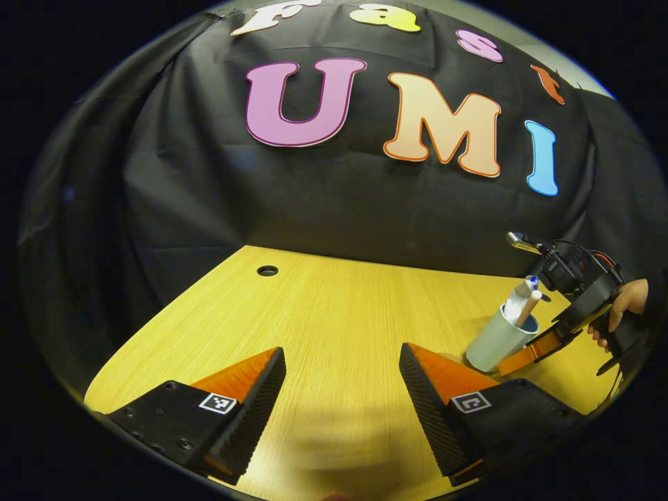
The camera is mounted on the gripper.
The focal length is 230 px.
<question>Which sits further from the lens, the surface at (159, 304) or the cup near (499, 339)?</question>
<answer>The surface at (159, 304).</answer>
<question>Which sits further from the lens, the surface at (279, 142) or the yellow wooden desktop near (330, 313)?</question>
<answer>The surface at (279, 142).</answer>
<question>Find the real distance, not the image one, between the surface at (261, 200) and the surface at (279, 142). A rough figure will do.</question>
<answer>Approx. 19 cm.</answer>
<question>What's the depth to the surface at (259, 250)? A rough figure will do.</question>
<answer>Approx. 66 cm.</answer>
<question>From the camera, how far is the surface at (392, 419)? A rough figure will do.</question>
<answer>Approx. 20 cm.</answer>
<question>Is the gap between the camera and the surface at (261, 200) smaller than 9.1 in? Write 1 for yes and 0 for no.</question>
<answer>0</answer>
